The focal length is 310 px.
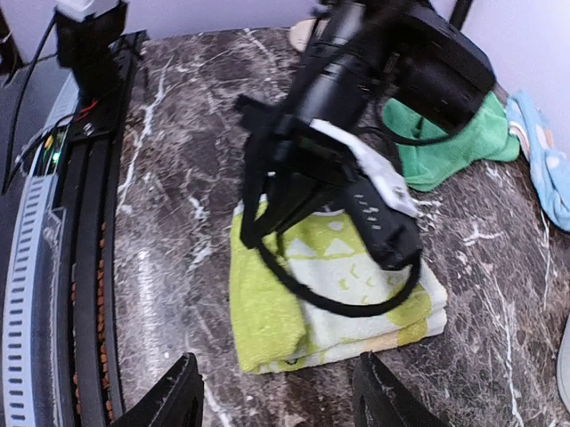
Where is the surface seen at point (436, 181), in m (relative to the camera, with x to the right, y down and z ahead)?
(0.179, -0.036, 0.309)

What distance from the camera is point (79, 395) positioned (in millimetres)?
179

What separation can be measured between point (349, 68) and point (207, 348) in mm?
222

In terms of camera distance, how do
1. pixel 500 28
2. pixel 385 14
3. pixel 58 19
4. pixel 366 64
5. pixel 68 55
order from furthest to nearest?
pixel 500 28, pixel 68 55, pixel 58 19, pixel 366 64, pixel 385 14

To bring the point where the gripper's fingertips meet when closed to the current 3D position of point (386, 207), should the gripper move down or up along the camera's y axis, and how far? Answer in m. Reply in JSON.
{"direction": "up", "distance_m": 0.055}

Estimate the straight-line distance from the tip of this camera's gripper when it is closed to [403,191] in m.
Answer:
0.116

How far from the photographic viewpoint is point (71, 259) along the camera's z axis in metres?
0.240

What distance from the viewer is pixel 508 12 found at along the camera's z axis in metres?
0.427

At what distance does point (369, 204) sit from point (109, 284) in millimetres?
219

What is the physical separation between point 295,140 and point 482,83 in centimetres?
13.6

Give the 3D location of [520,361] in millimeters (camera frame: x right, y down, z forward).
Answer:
(242, 147, 211)

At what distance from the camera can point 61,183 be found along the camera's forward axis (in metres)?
0.282

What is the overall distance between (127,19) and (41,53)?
205mm

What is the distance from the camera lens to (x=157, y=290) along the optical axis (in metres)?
0.235

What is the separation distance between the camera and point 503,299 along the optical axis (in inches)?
9.73

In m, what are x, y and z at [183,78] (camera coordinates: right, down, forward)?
(-0.132, -0.193, 0.391)

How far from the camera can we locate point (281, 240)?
0.245m

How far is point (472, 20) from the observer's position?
0.534 meters

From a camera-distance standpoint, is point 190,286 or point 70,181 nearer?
point 190,286

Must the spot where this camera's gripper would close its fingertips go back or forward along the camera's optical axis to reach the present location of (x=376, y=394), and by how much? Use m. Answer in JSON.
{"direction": "back", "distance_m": 0.022}

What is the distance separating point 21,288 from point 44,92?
0.342 metres

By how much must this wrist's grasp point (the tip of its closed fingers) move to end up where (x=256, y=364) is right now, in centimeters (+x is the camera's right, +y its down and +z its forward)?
(-1.4, 5.2, 10.0)

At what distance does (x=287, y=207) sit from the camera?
0.667 feet

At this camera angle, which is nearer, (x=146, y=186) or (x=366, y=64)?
(x=366, y=64)

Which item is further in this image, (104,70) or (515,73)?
(515,73)

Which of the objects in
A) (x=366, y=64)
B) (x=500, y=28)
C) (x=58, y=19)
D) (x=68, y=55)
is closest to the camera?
(x=366, y=64)

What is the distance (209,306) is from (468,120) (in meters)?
0.240
